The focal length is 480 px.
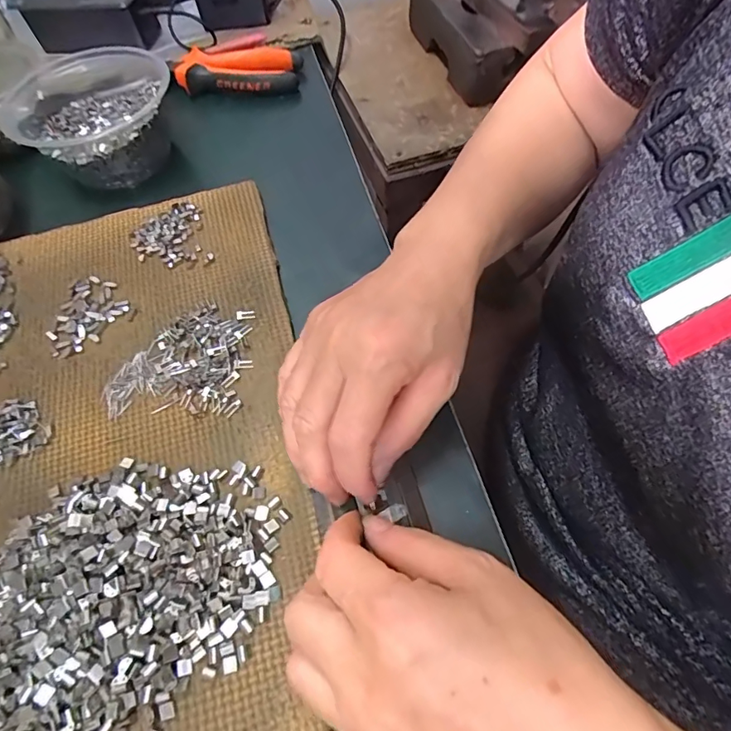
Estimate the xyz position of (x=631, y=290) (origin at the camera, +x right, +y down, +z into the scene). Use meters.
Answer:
(0.110, -0.032, 0.198)

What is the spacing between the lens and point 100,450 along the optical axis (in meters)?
0.284

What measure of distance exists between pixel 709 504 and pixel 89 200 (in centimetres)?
47.9

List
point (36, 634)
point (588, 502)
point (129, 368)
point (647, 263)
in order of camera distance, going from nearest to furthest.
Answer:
point (647, 263)
point (36, 634)
point (588, 502)
point (129, 368)

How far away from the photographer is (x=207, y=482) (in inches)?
10.49

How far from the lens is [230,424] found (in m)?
0.287

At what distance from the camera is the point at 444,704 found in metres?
0.158

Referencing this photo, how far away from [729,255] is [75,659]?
1.022 ft

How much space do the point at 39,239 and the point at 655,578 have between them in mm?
467

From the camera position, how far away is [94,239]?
1.210 feet

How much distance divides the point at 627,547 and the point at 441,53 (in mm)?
477

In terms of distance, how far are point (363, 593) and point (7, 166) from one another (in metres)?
0.487

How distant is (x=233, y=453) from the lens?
0.278 m

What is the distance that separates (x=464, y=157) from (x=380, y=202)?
0.540 ft

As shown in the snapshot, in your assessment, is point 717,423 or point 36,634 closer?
point 717,423

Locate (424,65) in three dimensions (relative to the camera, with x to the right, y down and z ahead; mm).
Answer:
(63, -323, 502)

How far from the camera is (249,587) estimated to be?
0.238 meters

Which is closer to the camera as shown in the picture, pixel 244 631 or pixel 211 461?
pixel 244 631

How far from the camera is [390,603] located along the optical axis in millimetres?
171

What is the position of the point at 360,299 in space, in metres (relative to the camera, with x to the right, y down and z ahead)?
(-0.002, -0.033, 0.233)

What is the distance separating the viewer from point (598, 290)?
0.696 ft

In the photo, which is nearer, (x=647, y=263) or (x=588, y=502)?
(x=647, y=263)

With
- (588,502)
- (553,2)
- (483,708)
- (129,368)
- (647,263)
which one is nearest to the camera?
(483,708)
